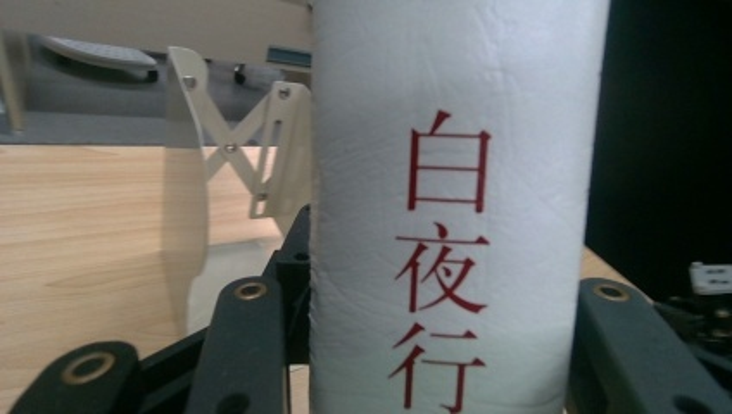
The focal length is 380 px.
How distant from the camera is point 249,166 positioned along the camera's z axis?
30.5 centimetres

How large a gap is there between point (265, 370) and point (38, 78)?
1979mm

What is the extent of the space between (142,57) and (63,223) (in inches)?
69.19

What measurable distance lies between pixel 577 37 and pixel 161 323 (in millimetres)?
298

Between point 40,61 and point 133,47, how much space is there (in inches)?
26.48

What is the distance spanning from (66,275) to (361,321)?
301 millimetres

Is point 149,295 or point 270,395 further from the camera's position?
point 149,295

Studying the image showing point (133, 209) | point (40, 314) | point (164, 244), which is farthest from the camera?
point (133, 209)

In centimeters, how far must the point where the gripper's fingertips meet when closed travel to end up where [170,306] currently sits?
23.9

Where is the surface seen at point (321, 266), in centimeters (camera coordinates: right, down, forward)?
(-0.8, 1.0, 6.4)

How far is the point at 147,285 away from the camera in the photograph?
28.6 centimetres

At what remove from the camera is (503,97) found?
53mm

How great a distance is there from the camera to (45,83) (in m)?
1.46

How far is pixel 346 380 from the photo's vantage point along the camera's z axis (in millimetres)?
66

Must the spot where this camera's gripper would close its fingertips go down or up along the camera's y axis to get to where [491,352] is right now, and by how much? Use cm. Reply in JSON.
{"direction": "down", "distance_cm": 1.7}

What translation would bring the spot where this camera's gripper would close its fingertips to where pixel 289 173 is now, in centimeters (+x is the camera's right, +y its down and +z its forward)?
(-7.5, -3.6, 20.5)

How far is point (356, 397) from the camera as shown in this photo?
66 mm

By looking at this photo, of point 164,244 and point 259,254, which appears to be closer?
point 164,244

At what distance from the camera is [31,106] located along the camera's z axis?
132.4 centimetres

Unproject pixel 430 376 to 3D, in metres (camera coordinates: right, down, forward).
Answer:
(0.011, 0.029, 0.063)

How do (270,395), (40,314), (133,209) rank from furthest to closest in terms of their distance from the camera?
(133,209) → (40,314) → (270,395)

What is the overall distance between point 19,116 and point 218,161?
4.548ft

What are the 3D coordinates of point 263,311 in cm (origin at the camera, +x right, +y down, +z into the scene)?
(-1.9, 1.9, 6.9)

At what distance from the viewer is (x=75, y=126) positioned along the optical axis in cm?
132.4

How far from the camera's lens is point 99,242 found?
0.987 feet

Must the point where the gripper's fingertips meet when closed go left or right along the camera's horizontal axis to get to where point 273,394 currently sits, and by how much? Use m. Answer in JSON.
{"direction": "left", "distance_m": 0.022}

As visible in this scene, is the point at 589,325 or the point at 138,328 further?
the point at 138,328
